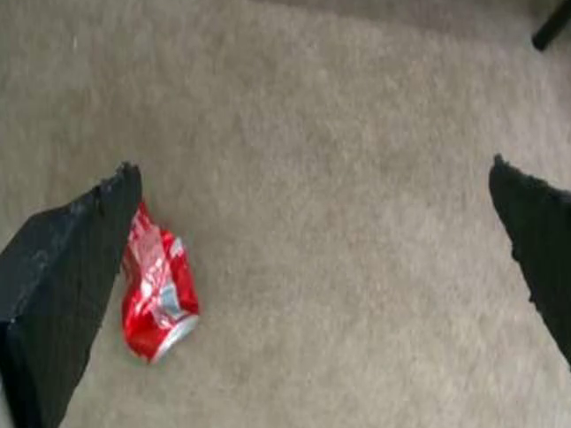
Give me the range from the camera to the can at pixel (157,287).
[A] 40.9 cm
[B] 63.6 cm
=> A
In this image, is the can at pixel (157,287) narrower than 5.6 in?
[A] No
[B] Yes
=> B
